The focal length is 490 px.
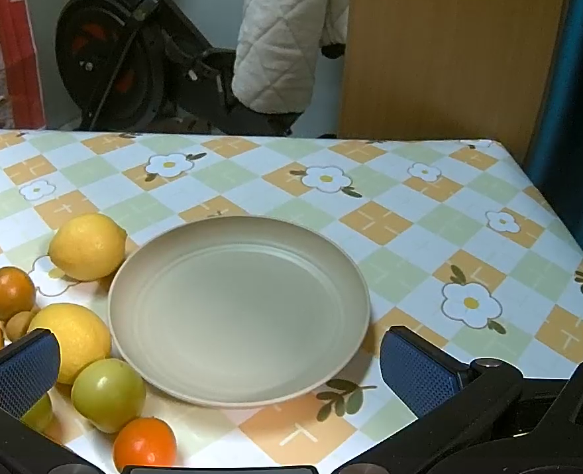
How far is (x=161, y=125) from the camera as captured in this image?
143.8 centimetres

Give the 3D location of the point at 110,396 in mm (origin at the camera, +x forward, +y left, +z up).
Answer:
(272, 106, -97)

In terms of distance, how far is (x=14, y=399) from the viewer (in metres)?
0.096

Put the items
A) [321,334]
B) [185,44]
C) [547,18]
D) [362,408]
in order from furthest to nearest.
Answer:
[185,44], [547,18], [321,334], [362,408]

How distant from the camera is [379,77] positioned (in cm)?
71.0

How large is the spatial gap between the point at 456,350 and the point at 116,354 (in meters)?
0.255

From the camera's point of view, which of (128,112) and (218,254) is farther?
(128,112)

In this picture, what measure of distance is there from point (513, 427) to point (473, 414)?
1.4 centimetres

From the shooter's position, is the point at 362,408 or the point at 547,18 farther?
the point at 547,18

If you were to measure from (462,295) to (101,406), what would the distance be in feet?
0.990

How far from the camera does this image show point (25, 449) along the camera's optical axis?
0.193 feet

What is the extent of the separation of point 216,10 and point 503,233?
1.236 m

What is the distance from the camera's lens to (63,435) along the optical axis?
283mm

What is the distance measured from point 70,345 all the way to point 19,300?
0.081 m

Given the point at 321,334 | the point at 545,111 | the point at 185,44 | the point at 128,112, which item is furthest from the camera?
the point at 128,112

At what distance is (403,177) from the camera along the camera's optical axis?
558mm

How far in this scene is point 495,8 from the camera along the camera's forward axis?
0.571 m

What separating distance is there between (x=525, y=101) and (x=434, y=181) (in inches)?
8.56

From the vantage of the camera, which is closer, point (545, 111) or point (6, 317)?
point (6, 317)

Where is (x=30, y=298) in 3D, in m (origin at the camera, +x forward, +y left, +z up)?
(0.344, 0.201, -0.050)

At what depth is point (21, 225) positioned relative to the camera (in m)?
0.446

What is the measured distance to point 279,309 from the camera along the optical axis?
0.383 m

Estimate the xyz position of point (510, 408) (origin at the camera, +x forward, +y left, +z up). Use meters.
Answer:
(0.079, -0.040, -0.030)
